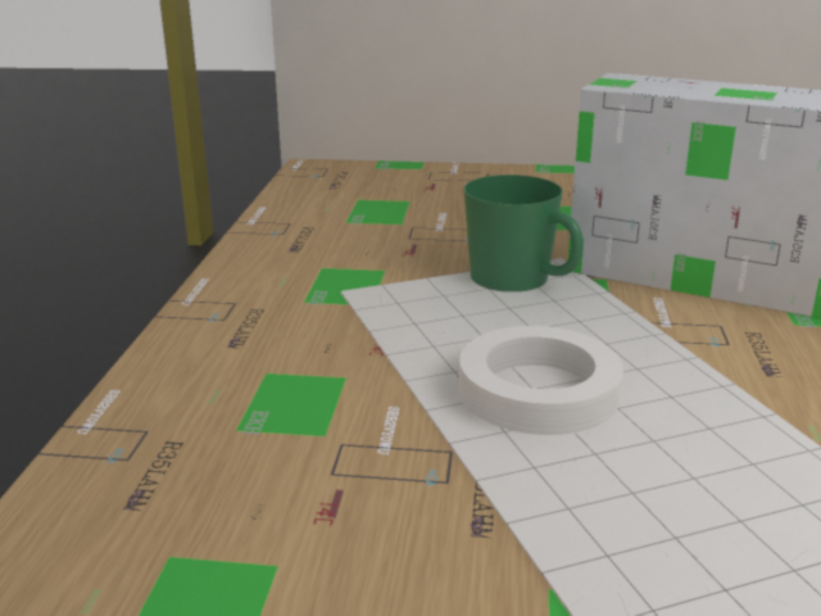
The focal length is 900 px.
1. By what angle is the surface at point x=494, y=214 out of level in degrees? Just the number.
85
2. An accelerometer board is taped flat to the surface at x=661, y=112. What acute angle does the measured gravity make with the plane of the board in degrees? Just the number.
0
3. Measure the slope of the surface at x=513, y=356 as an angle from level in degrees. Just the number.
90
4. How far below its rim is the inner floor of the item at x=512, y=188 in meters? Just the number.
0.076
